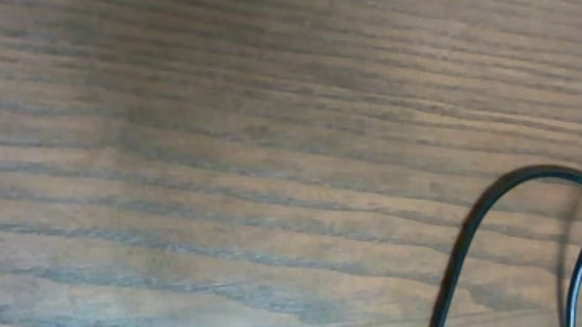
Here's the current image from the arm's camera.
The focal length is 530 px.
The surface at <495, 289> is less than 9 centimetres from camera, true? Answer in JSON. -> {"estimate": false}
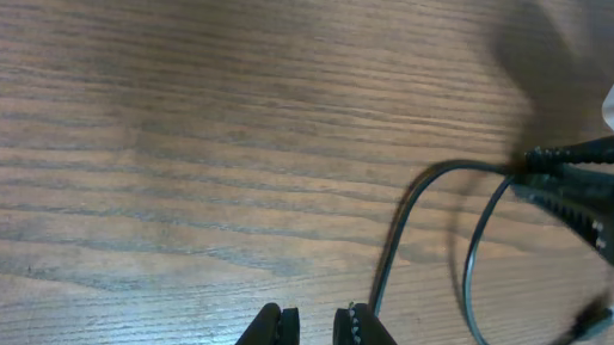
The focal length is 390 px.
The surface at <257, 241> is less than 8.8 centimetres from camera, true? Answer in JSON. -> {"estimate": false}
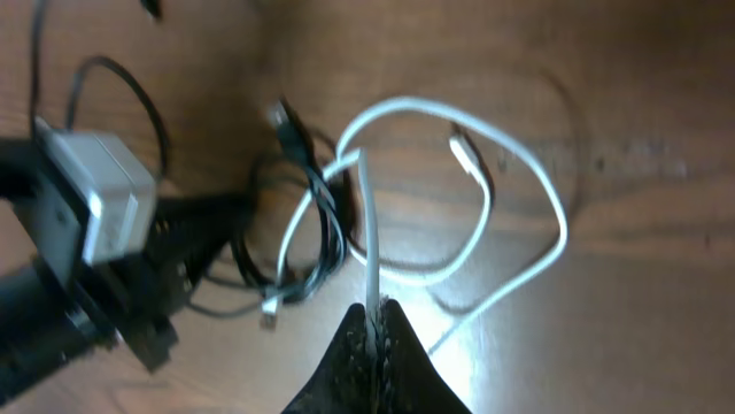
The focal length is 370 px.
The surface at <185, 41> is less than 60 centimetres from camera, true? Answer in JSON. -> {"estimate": true}
